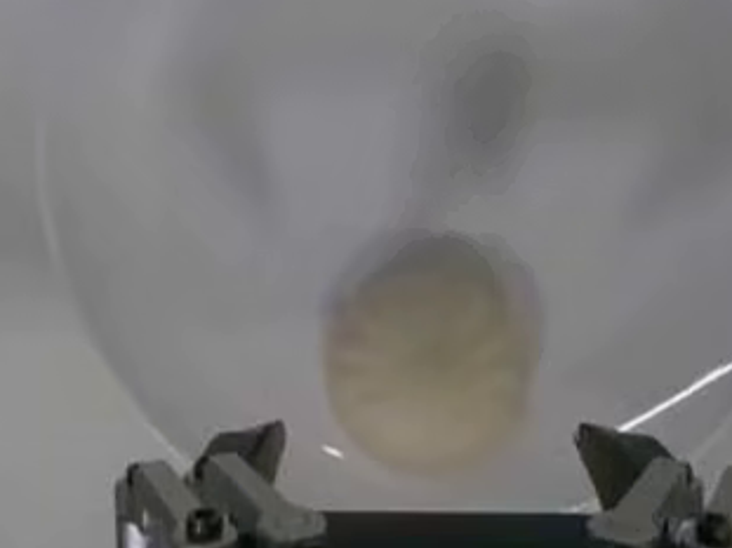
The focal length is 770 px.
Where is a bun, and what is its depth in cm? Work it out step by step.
Location: (431, 351)
Edge pixels: (341, 427), (511, 300)
Size in the image = √((511 − 341)² + (427 − 300)²) = 212 px
True size ≈ 8.6 cm
Distance from the camera = focal length × true size / size in the image = 770 × 8.6 / 212 = 31.2 cm
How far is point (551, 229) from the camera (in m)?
0.320
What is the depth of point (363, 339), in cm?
31.5
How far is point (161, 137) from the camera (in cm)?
30.3
